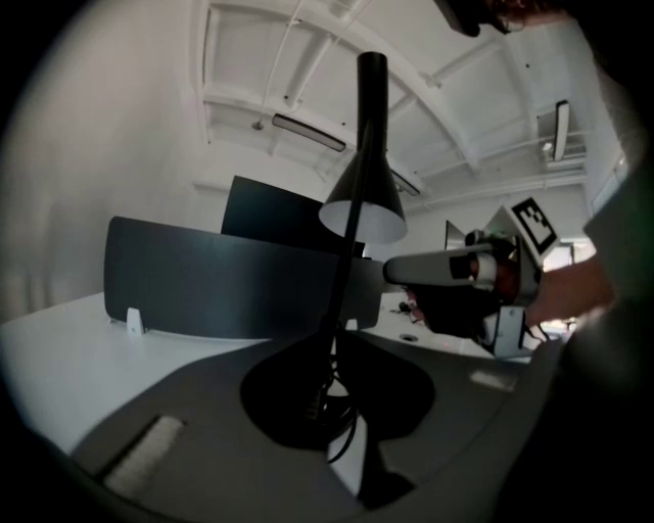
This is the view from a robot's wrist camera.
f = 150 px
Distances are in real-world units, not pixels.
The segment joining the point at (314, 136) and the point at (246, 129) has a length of 62.1 in.
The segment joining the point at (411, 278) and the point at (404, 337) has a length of 18.4 in.
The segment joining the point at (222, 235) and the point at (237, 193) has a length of 8.7 in.
